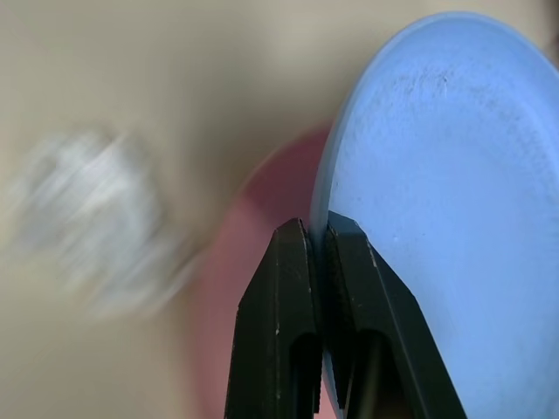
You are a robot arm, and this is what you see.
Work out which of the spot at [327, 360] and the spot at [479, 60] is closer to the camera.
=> the spot at [327, 360]
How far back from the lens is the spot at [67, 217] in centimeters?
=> 12.3 cm
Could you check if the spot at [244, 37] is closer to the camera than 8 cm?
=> no
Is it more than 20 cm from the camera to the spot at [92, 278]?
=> no
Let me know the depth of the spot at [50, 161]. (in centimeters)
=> 12.2 cm
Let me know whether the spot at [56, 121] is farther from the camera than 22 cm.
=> no
